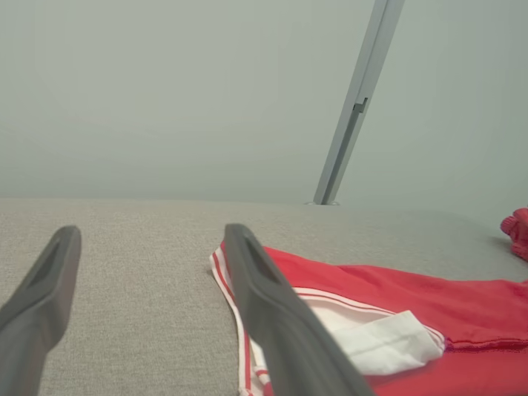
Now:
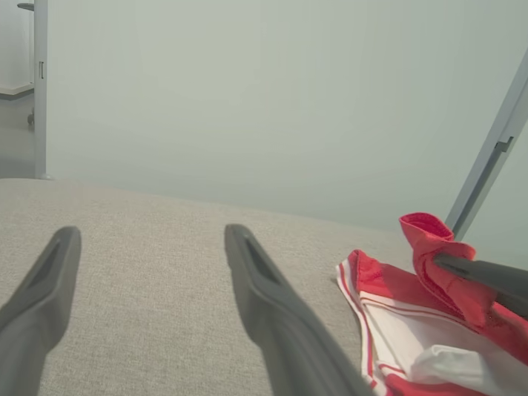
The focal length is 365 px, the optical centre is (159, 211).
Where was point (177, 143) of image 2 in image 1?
[48, 135]
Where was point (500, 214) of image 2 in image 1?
[364, 170]
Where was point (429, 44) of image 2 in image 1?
[285, 14]
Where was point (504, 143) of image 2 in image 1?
[360, 104]
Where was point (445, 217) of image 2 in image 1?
[319, 179]
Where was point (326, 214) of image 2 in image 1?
[213, 191]
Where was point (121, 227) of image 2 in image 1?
out of view
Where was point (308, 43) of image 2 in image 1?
[171, 16]
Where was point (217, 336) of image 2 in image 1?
[72, 374]
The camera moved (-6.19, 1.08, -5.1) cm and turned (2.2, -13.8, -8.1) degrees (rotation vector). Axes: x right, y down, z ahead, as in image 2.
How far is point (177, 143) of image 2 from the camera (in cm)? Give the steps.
In image 1: (48, 135)
Lens distortion: small
With the camera's turn undone = (48, 135) rotated by (-2.2, 13.8, 8.1) degrees = (149, 144)
Disparity in x = 149 − 177 = -28 px
Pixels from centre = 149 − 159 = -10 px
Depth = (focal length × move right − pixels from centre × move ahead) ÷ disparity = (365 × (-6.19) − (-10) × (-5.1)) ÷ (-28) = (-2259.35 − 51) ÷ (-28) = -2310.35 ÷ (-28) = 82.5 cm
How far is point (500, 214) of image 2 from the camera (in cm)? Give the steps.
In image 1: (364, 170)
Lens distortion: too large to triangulate
Estimated depth ≈ 81.2 cm
